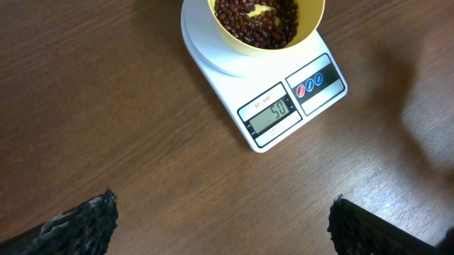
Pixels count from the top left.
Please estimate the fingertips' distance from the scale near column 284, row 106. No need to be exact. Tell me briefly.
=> 0.21 m away.
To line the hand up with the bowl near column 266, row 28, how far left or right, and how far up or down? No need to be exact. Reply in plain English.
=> 0.04 m right and 0.06 m up in the gripper's own frame.
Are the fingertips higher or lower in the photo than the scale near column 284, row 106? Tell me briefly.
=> In the photo, the fingertips appear lower than the scale near column 284, row 106.
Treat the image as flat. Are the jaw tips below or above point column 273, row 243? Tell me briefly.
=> In the image, the jaw tips are above point column 273, row 243.
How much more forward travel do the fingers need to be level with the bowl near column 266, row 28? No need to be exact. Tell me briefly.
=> 0.21 m along the approach axis.
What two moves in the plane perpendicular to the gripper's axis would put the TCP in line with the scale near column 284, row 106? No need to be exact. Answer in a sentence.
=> To center the scale near column 284, row 106 on the tool axis, the gripper moves 0.07 m right and 0.03 m down.
